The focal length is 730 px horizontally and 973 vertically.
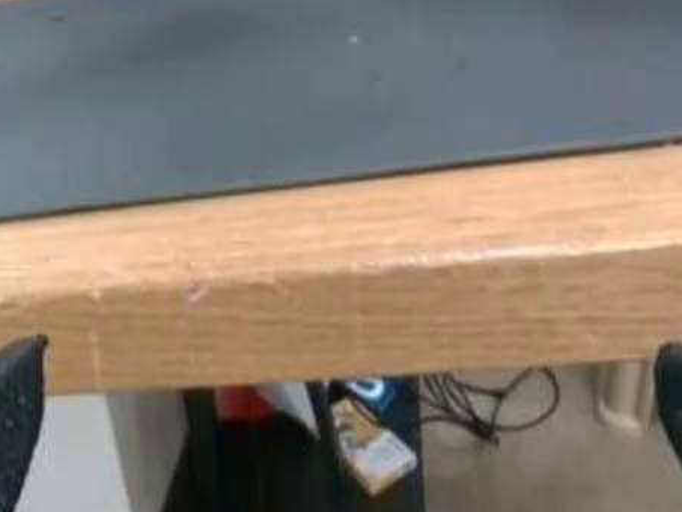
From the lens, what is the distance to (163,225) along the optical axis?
192 millimetres

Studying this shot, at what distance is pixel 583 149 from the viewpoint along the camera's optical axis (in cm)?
19.7

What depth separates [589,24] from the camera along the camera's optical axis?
0.290m

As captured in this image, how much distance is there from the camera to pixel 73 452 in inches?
40.06

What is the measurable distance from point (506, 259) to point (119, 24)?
1.091 feet

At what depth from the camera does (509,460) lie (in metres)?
1.333

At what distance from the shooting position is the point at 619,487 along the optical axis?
4.138 feet

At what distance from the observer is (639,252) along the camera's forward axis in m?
0.158

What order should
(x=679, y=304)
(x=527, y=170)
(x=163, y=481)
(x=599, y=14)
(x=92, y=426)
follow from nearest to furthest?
(x=679, y=304) → (x=527, y=170) → (x=599, y=14) → (x=92, y=426) → (x=163, y=481)

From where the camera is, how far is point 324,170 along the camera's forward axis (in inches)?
8.14

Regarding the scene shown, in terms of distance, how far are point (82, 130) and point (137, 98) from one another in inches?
1.21

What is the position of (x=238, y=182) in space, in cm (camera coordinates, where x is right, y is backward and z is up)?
(-2.9, -20.6, 1.5)

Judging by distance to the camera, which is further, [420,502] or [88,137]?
[420,502]

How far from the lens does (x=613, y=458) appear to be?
1315 millimetres

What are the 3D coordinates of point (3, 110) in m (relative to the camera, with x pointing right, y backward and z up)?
(-0.144, -0.305, 0.046)

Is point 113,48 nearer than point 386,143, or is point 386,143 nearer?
point 386,143

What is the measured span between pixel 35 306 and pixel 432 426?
50.89 inches

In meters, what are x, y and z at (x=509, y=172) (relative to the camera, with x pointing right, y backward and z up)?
(0.043, -0.193, 0.016)

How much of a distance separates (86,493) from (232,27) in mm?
817

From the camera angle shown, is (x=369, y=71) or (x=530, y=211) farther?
(x=369, y=71)

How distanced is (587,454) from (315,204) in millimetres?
1250

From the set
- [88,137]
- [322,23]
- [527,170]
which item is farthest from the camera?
[322,23]

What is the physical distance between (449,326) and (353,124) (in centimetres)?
8.3
